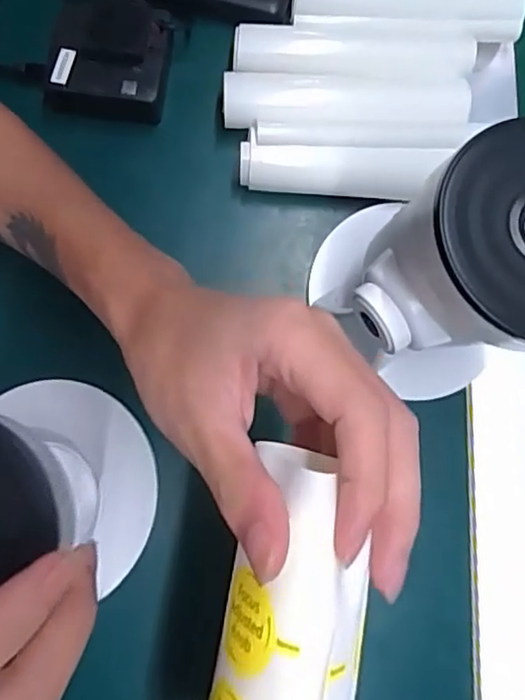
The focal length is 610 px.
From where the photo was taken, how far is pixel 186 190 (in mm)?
397

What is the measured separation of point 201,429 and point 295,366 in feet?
0.128

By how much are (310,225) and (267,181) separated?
0.141 feet

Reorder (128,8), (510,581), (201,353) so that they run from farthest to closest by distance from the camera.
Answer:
1. (510,581)
2. (128,8)
3. (201,353)

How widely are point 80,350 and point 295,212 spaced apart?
0.164m

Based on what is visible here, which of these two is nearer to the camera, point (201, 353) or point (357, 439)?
point (357, 439)

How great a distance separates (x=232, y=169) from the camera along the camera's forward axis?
1.293 feet

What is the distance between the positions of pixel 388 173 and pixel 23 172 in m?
0.218

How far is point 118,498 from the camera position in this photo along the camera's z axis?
0.374 m

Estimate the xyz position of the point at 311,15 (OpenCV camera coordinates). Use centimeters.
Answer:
(3.4, -22.9, 37.6)

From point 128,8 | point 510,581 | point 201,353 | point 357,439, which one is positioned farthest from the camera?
point 510,581

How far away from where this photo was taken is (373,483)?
7.77 inches

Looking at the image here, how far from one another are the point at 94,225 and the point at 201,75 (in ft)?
0.581

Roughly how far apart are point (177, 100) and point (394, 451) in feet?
0.960

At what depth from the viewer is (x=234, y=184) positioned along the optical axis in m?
0.397

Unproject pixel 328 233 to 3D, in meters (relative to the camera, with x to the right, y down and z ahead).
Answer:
(0.043, -0.079, 0.390)

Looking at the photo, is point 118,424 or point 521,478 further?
point 521,478

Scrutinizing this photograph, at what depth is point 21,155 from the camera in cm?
30.2

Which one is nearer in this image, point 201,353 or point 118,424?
point 201,353

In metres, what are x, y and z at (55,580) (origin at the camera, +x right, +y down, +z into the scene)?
(-0.057, 0.059, 0.183)

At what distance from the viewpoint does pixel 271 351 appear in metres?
0.211

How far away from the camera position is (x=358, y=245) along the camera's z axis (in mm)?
398

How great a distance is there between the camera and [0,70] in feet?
1.245
